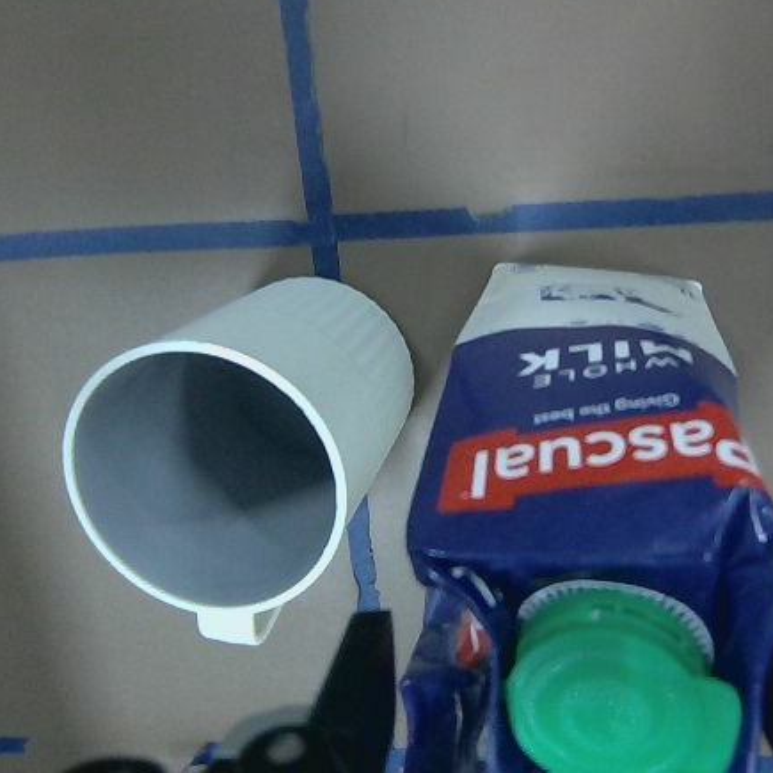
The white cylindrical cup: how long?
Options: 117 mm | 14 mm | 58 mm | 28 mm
117 mm
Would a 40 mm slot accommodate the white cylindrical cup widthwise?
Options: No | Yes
No
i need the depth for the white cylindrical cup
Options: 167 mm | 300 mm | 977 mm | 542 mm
300 mm
